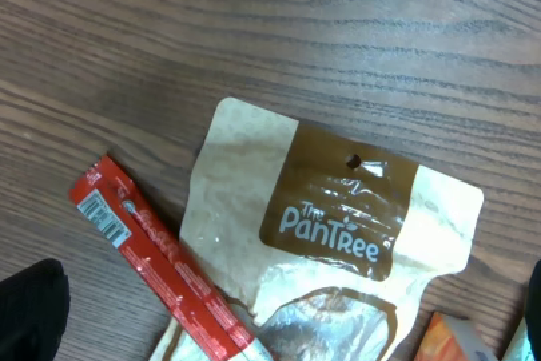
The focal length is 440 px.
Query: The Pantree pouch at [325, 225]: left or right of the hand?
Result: For the Pantree pouch at [325, 225], it's right.
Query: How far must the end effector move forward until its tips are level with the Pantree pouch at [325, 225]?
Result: 0.106 meters or so.
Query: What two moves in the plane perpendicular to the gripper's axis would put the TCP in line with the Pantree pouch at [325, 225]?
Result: Move 0.018 meters right and 0.067 meters down.
